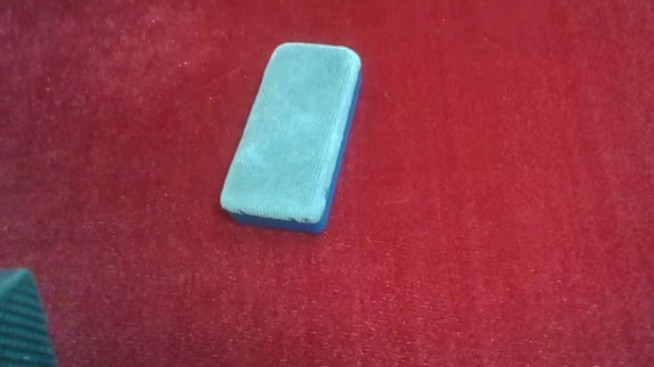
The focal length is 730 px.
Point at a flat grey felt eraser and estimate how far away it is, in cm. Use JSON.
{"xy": [292, 134], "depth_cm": 40.0}
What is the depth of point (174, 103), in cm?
45.0
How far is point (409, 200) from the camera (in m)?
0.402
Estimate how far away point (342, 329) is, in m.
0.365
